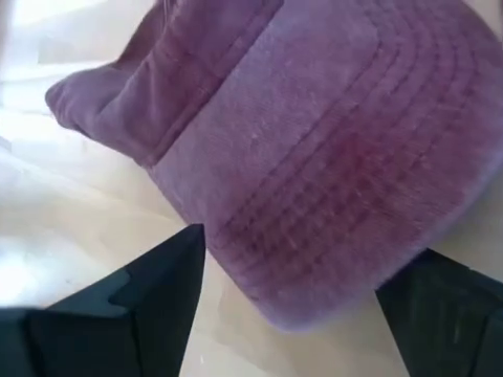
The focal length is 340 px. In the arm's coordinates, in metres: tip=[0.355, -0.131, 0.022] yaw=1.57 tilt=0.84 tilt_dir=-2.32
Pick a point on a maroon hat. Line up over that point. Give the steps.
Maroon hat: at (313, 116)
Spot straight below the gripper: (290, 245)
Gap right in the picture: about 0.019 m
Gap up in the picture: about 0.035 m
Picture right, in the arm's axes = (cos(yaw), sin(yaw)) = (cos(1.57), sin(1.57)) = (0.001, 1.000)
Picture up, in the arm's axes = (-sin(yaw), cos(yaw)) = (-1.000, 0.001)
Move = gap right * picture right + gap up * picture up = 0.019 * (0.001, 1.000) + 0.035 * (-1.000, 0.001) = (-0.035, 0.019) m
New position = tip + move = (0.355, -0.131) + (-0.035, 0.019) = (0.320, -0.112) m
Distance to move = sqrt((-0.035)^2 + 0.019^2) = 0.040 m
Lined up before the move (within 0.02 m)? 0.040 >= 0.02, so no
